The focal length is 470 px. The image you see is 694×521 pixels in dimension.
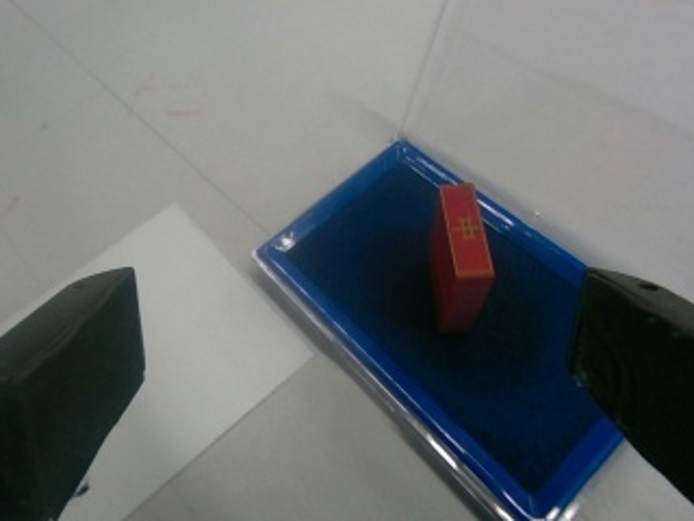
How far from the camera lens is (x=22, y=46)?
0.300 m

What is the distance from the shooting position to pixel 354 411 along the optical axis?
17.0 cm

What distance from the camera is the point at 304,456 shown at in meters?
0.163

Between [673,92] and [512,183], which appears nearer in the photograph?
[512,183]

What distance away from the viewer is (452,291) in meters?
0.138

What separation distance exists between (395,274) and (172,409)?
3.89 inches

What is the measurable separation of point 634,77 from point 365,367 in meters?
0.203

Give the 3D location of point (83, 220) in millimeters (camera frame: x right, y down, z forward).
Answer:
(-130, -20, 223)

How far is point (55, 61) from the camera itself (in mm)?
288

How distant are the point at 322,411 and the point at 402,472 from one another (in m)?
0.034

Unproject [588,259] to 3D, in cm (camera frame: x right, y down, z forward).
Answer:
(9.7, 0.0, 19.7)

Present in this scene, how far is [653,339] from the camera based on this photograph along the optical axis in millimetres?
78

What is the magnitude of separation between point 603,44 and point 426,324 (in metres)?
0.195

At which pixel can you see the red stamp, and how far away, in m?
(458,259), 0.134 m

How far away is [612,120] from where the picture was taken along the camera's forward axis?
23.1cm

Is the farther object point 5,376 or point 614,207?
point 614,207

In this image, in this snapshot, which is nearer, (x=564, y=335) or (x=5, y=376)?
(x=5, y=376)

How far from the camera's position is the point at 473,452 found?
0.147 meters
